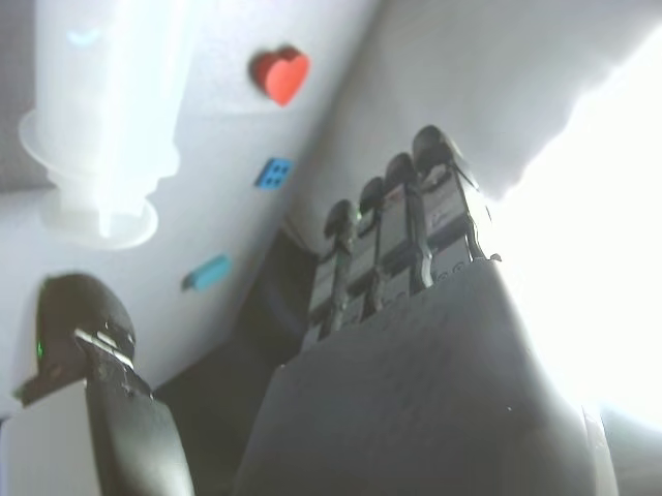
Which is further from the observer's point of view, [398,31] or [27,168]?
[398,31]

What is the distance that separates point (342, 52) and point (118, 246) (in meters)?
0.328

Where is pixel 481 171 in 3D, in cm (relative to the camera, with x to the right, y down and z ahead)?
(19.1, -12.6, 48.9)

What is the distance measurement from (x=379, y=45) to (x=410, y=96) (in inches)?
2.98

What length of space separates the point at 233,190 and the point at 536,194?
16.47 inches

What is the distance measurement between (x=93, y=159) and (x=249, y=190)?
0.262m

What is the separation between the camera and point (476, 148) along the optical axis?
0.475m

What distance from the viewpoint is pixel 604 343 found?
1.849 feet

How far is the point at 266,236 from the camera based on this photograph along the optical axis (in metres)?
0.592

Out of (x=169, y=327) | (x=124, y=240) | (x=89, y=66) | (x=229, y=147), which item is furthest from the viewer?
(x=169, y=327)

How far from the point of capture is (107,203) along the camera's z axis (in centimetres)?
21.4

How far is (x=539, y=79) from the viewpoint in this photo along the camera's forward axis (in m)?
0.414

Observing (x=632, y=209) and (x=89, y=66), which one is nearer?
(x=89, y=66)

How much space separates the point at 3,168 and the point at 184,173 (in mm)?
143

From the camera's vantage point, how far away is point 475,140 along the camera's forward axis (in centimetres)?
47.0

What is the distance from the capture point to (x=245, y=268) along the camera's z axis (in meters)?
0.619

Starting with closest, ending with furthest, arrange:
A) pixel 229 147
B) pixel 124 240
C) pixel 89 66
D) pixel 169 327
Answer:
pixel 89 66 < pixel 124 240 < pixel 229 147 < pixel 169 327

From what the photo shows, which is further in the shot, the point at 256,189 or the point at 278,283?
the point at 278,283

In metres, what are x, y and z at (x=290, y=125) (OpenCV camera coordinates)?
(-0.075, -0.164, 0.416)

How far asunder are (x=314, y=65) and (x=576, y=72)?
1.026 ft

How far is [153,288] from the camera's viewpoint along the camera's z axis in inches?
16.93

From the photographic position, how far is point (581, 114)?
0.415m

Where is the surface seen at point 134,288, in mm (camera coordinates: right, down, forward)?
(-258, 38, 401)
